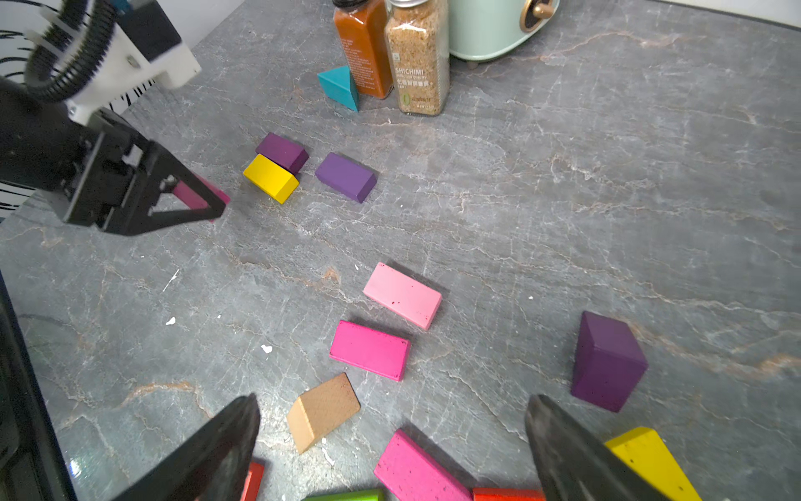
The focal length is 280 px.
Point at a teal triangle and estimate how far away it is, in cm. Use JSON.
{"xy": [338, 84], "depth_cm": 32.1}
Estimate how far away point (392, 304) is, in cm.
22.8
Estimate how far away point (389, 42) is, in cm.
25.2
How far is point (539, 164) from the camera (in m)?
0.263
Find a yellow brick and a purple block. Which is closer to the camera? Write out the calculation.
Yellow brick: at (265, 173), depth ~ 31.2 cm
Purple block: at (610, 368), depth ~ 17.6 cm
Comparison: 17.6 < 31.2
Closer to the camera: purple block
